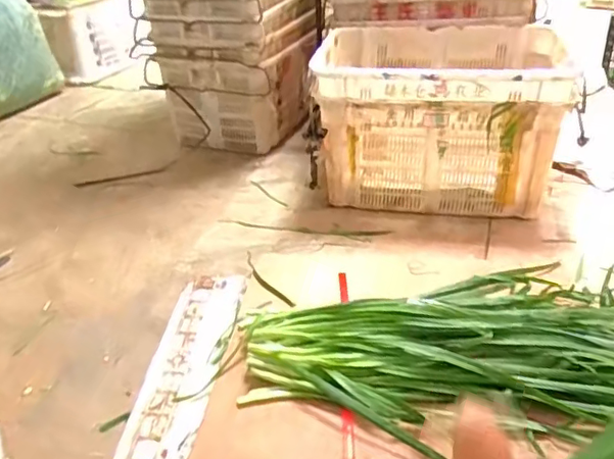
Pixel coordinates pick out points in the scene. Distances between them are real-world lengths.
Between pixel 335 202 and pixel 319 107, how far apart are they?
32.7 centimetres

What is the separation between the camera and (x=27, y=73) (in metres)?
2.484

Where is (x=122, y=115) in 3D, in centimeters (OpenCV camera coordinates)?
(-79.9, -49.2, 242.2)

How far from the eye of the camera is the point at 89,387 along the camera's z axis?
121.3 cm

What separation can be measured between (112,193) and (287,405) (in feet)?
4.648

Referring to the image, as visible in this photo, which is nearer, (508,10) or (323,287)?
(323,287)

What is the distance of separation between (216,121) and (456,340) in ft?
5.197

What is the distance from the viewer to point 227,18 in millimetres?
1828

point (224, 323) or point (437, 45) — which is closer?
point (224, 323)

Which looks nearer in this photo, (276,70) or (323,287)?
(323,287)

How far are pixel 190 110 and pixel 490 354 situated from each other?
1.808 metres

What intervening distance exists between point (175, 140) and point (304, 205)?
0.718 metres

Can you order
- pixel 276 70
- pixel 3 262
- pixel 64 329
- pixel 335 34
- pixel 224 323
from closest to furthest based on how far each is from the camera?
pixel 224 323 → pixel 64 329 → pixel 3 262 → pixel 335 34 → pixel 276 70

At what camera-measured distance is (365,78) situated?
1.491 metres

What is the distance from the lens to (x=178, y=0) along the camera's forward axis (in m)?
1.859

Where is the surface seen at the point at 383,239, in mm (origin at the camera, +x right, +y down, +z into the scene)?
(219, 28, 1650)

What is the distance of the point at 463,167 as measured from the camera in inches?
62.97

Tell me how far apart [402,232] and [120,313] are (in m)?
0.822

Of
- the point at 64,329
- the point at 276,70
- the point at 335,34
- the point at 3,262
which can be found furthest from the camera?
the point at 276,70

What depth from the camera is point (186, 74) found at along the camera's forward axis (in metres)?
2.037

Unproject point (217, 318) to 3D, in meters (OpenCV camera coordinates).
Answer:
(-0.126, 0.125, 0.800)

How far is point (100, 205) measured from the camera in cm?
180.7

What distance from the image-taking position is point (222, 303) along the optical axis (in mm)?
826
